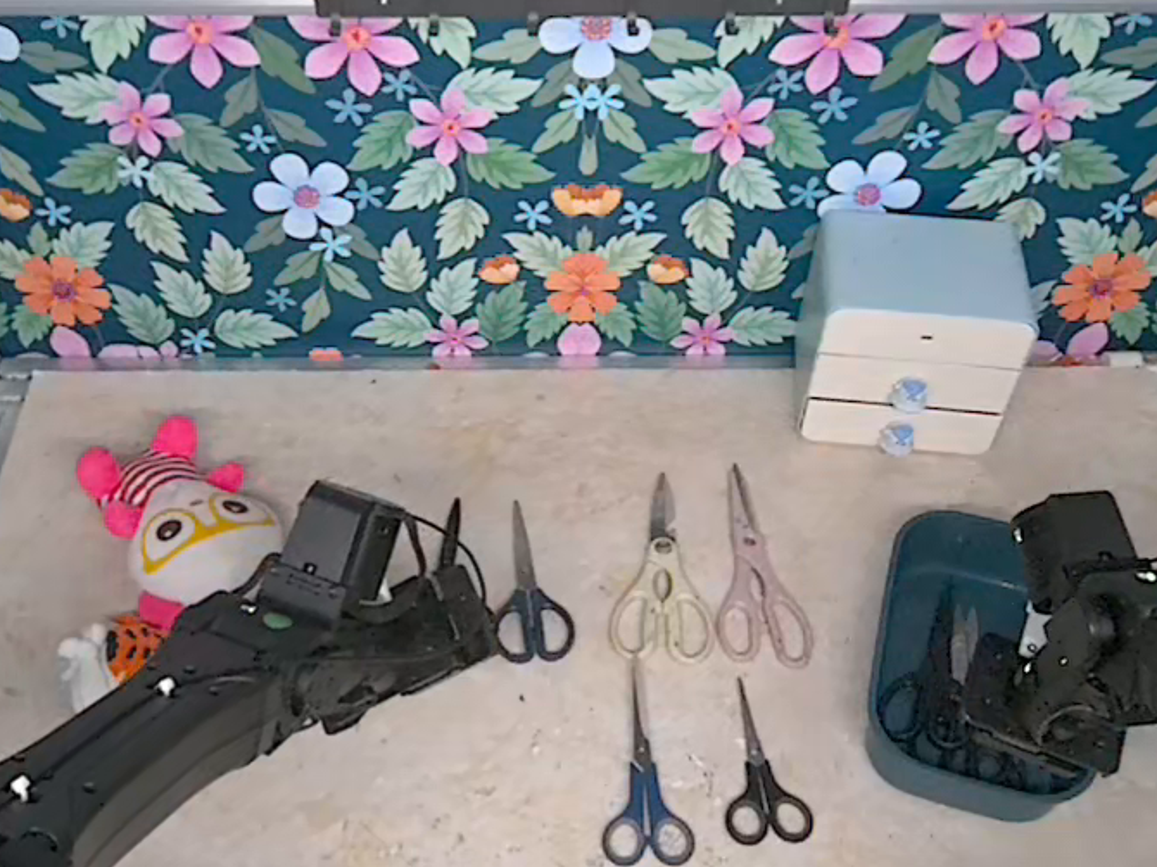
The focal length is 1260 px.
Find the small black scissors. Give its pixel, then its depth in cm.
(762, 807), 93.8 cm
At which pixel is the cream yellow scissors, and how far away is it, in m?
(662, 607), 1.041 m
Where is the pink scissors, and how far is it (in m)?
(758, 613), 1.052 m
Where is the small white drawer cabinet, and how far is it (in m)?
(910, 329), 1.060 m
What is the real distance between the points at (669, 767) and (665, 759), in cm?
0.7
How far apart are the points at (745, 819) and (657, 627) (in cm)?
17.3
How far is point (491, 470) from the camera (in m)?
1.154
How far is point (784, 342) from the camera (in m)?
1.247
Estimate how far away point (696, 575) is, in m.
1.077
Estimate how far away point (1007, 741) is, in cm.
82.3
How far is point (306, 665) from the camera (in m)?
0.659
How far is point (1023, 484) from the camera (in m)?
1.126
